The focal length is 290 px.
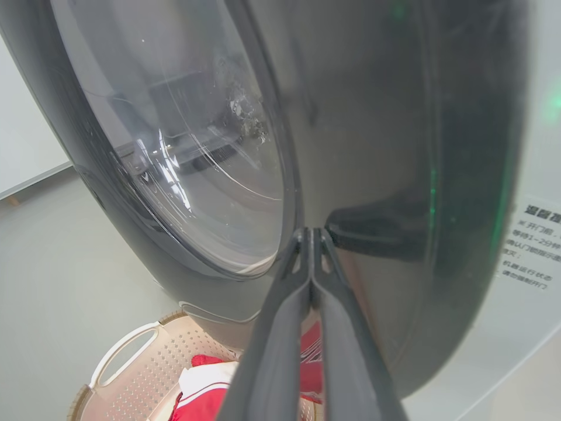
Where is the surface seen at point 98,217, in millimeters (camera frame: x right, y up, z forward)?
(-509, -19, 826)

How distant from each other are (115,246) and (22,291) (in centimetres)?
19.9

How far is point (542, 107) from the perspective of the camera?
84 millimetres

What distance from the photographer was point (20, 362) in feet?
1.671

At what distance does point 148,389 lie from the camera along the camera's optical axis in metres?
0.443

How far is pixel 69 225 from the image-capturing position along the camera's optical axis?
0.799 metres

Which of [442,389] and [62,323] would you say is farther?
[62,323]

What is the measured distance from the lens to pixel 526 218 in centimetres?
10.3

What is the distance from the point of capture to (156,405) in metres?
0.440

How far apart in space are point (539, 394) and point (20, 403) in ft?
2.831

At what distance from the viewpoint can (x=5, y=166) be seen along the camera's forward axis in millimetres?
887

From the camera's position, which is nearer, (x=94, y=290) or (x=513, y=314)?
(x=513, y=314)

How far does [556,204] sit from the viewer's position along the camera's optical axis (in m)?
0.094

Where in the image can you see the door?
(376,117)

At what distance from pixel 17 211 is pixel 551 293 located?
1.154 metres

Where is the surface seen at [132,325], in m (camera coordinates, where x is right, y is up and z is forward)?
(-0.285, -0.222, 0.565)

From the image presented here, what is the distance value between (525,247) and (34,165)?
1.217 metres

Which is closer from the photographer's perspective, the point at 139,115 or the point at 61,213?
the point at 139,115
